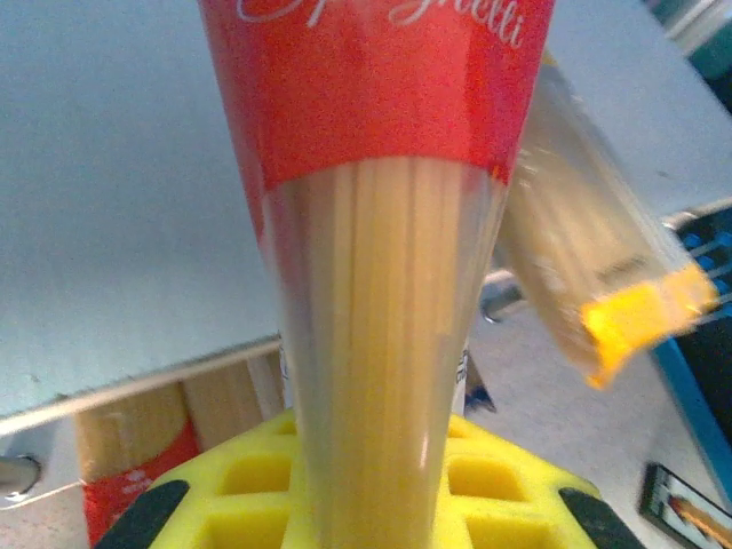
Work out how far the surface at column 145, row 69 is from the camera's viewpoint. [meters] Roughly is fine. 0.17m.
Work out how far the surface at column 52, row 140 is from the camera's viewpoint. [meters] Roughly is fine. 0.15m.
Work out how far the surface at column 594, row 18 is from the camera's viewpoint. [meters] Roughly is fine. 0.29m.
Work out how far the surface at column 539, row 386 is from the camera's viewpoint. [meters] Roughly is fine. 0.57m.
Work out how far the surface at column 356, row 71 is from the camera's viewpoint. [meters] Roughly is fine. 0.05m.
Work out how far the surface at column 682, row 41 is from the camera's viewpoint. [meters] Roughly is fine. 0.59m.
